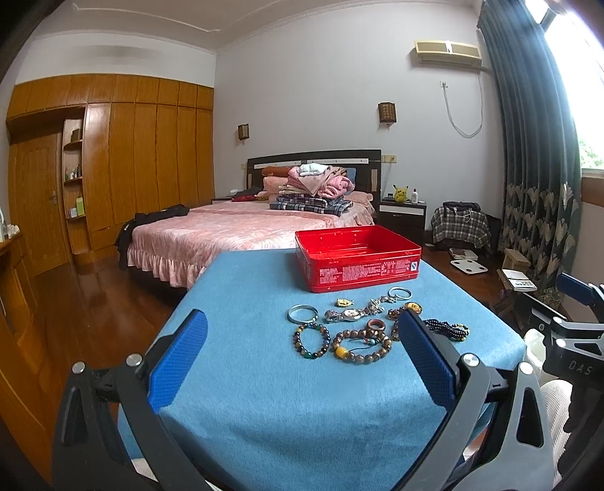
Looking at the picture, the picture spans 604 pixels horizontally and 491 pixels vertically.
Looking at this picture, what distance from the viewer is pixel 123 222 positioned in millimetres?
2421

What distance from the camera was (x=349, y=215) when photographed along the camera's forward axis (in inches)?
72.49

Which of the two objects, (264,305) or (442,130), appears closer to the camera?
(264,305)

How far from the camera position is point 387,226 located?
2.231 m

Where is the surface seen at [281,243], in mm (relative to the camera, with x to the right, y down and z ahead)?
(-101, -23, 1047)

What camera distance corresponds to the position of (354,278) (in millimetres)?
437

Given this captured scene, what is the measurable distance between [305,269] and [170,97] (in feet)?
12.429

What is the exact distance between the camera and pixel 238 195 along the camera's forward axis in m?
2.878

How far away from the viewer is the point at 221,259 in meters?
0.635

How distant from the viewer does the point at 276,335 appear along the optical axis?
12.47 inches

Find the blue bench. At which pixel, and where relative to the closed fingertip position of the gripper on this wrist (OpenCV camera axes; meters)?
(264, 397), offset (-0.041, 0.124, 0.079)

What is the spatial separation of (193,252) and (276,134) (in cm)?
253.5

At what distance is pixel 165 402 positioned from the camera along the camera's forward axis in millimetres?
60

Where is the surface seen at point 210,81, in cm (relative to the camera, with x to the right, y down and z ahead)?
(-168.4, -302.6, 315.3)

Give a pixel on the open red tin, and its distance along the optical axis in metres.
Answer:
(359, 270), 0.434 metres

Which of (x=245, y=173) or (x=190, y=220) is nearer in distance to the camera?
(x=190, y=220)

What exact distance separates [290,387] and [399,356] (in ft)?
0.464

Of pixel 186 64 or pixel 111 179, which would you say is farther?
pixel 186 64

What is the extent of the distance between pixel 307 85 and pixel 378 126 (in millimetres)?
1148
